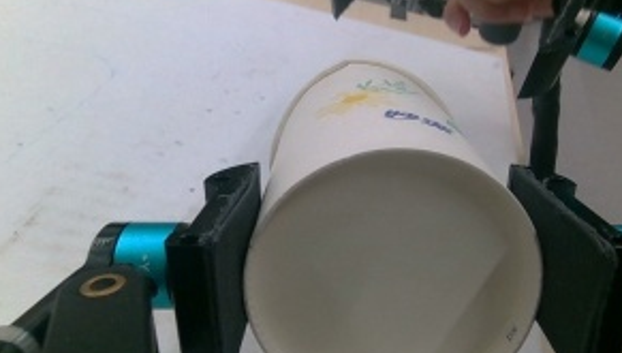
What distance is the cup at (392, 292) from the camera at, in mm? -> 80 mm
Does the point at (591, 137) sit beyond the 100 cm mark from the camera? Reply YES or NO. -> YES
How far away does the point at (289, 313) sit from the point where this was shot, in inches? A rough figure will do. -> 3 in
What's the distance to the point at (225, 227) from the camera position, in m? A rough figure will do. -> 0.08 m
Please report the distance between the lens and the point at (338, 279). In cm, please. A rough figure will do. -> 8 cm
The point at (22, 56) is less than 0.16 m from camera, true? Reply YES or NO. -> NO
